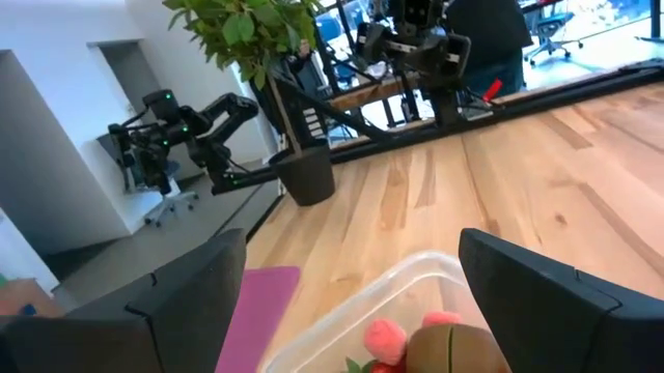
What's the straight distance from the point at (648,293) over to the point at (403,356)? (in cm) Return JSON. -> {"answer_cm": 19.5}
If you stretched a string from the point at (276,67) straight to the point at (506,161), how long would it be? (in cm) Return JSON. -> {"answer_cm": 41.6}
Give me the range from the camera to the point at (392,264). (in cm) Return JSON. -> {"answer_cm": 39.0}
